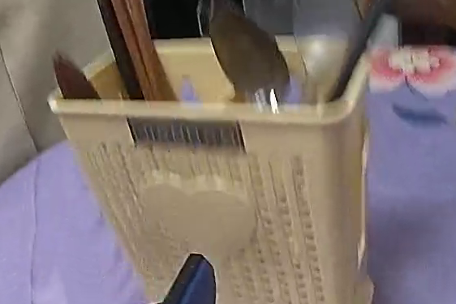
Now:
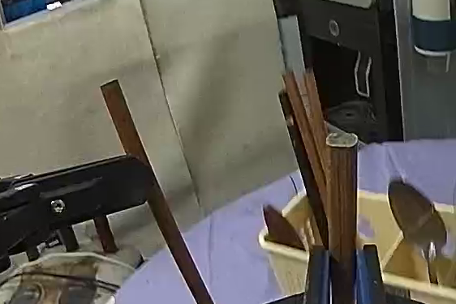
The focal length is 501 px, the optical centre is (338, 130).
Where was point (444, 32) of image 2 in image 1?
out of view
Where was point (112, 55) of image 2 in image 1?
out of view
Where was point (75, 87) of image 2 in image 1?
out of view
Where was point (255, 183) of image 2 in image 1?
hidden
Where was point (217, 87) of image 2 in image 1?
[55, 47]
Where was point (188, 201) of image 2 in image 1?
hidden
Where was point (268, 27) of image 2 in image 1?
out of view
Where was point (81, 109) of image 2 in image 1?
out of view
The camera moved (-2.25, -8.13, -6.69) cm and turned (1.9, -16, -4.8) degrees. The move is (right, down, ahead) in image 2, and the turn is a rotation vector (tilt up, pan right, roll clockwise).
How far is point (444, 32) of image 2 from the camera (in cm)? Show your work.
In image 1: out of view, so can't triangulate
Estimated depth ≈ 86.9 cm
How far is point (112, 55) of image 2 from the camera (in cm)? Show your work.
In image 1: out of view, so can't triangulate
Estimated depth ≈ 96.8 cm
